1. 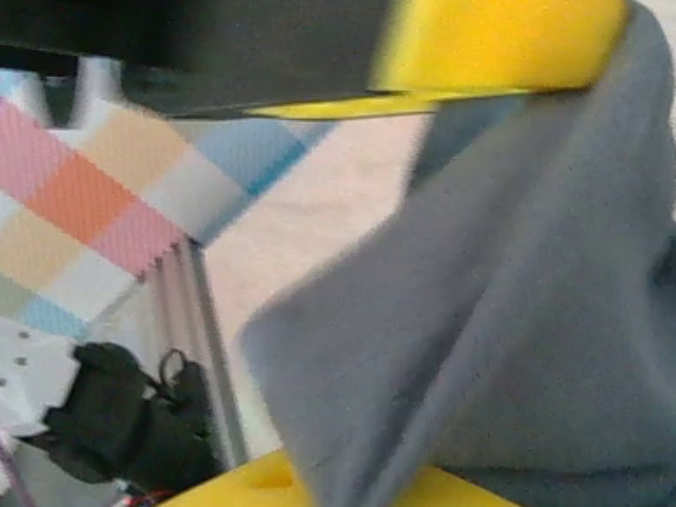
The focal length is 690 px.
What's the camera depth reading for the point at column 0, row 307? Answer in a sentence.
From the lens, the point at column 0, row 307 is about 79.0 cm away.
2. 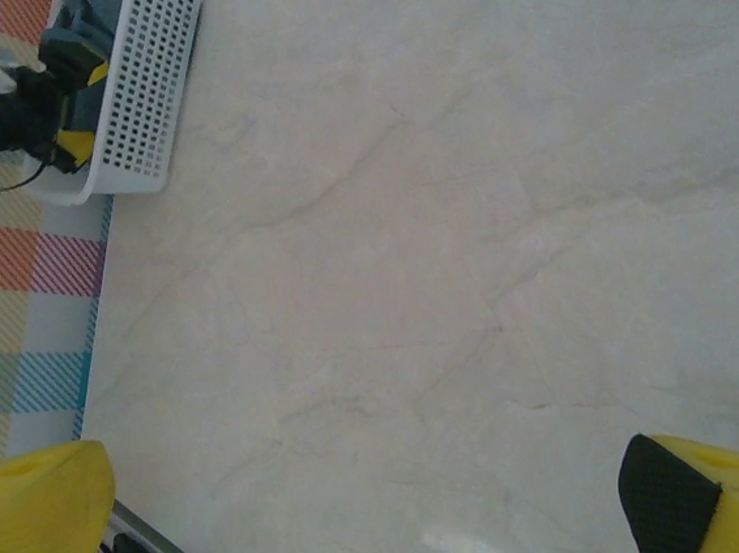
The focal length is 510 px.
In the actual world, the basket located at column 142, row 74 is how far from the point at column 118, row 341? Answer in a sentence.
Measured point to point, the basket located at column 142, row 74 and the point at column 118, row 341 are 34.5 cm apart.
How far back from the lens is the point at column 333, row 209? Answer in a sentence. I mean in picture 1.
The camera is separated from the point at column 333, row 209 by 64.3 cm.
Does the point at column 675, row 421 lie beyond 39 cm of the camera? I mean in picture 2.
No.
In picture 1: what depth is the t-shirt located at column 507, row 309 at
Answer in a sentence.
The t-shirt located at column 507, row 309 appears at a camera distance of 8.2 cm.
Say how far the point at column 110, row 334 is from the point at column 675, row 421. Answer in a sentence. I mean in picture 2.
A straight line from the point at column 110, row 334 to the point at column 675, row 421 would be 67.5 cm long.
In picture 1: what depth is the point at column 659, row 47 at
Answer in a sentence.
The point at column 659, row 47 has a depth from the camera of 10.8 cm.
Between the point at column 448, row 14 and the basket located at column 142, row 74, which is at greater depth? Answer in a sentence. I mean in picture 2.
Ranking the point at column 448, row 14 and the basket located at column 142, row 74 by depth, the farther comes out as the basket located at column 142, row 74.
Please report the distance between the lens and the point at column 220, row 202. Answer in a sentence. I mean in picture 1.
Seen from the camera, the point at column 220, row 202 lies at a depth of 80.1 cm.
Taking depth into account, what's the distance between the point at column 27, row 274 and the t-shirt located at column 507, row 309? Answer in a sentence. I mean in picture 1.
The real-world distance between the point at column 27, row 274 and the t-shirt located at column 507, row 309 is approximately 78.9 cm.
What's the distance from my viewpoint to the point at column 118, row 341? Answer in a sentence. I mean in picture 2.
The point at column 118, row 341 appears at a camera distance of 68.2 cm.
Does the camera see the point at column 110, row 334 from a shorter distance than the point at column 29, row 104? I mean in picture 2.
No.
